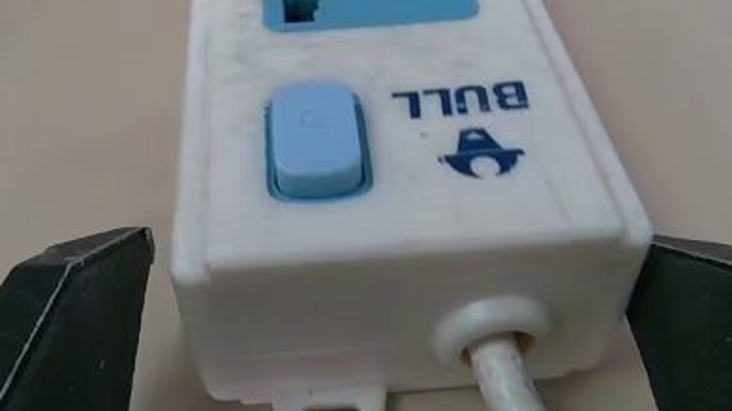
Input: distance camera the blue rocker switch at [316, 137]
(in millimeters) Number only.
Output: 89
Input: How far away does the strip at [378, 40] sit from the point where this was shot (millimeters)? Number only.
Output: 106
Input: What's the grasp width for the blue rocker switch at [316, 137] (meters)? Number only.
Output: 0.01
